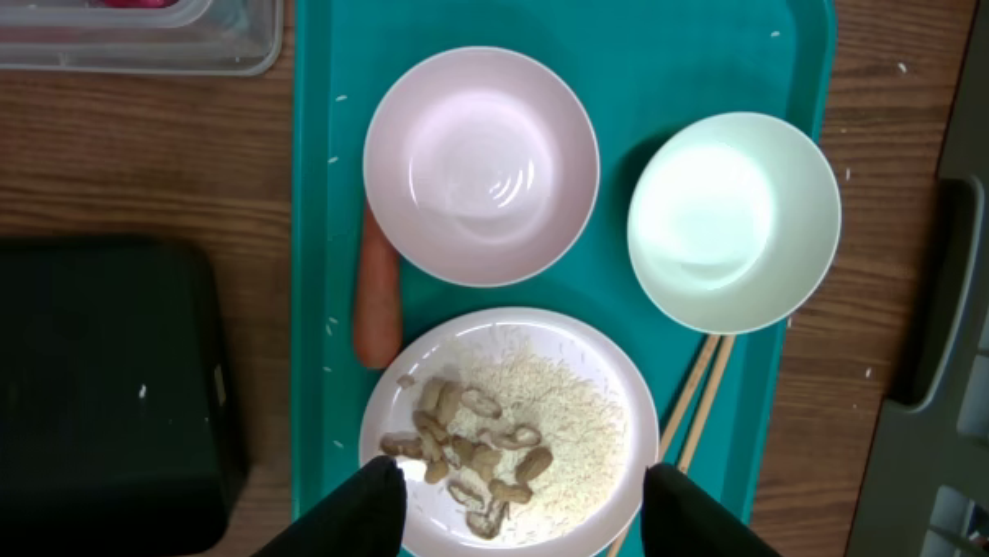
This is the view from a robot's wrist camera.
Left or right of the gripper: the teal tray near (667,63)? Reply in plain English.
Measured against the claw, the teal tray near (667,63) lies right.

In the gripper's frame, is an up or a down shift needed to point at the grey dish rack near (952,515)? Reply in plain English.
To aim directly at the grey dish rack near (952,515), the end effector must shift, in its own frame, down.

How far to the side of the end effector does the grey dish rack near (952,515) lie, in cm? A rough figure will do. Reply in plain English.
The lateral offset of the grey dish rack near (952,515) from the gripper fingertips is 26 centimeters to the right.

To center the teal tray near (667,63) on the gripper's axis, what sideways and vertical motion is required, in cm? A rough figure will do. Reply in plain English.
In the gripper's own frame, pointing the fingers straight at the teal tray near (667,63) calls for a shift of 8 centimeters to the right and 6 centimeters up.

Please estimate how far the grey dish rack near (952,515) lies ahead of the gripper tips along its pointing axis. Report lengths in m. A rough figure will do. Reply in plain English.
Along the tool axis, the grey dish rack near (952,515) sits beyond the tool tip by 0.16 meters.

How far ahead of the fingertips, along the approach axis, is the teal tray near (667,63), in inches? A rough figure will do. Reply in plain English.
For the fingertips to be even with the teal tray near (667,63), the arm must advance 11 inches.

